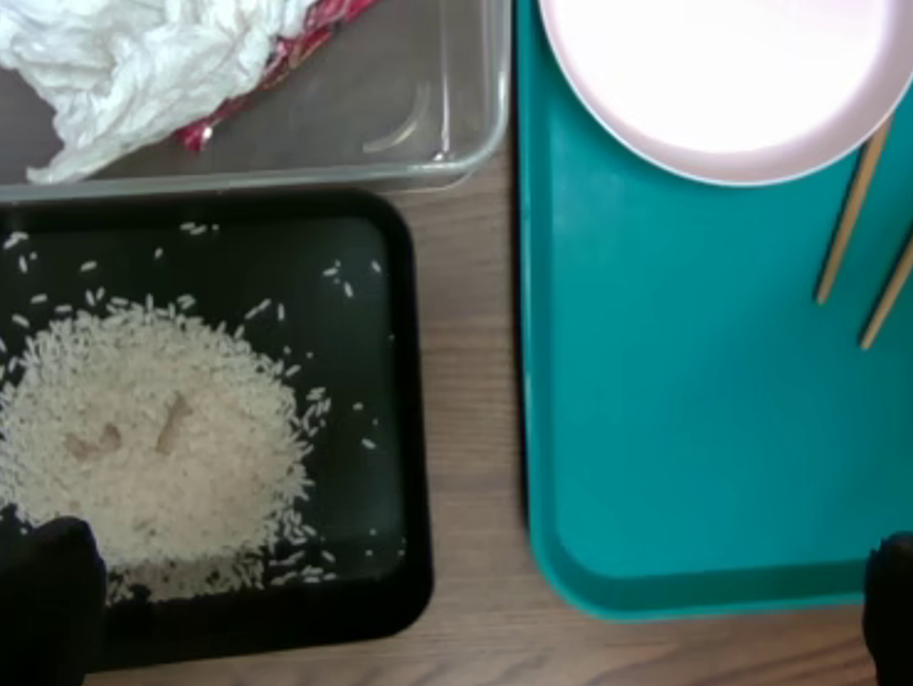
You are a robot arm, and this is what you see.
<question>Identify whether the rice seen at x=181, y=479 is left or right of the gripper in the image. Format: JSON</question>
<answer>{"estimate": "left"}</answer>
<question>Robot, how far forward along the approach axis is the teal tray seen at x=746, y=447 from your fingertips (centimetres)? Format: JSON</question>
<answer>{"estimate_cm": 24.3}</answer>
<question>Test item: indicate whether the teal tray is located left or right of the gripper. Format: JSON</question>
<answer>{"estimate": "right"}</answer>
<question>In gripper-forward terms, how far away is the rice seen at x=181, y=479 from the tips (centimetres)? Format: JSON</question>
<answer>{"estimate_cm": 20.8}</answer>
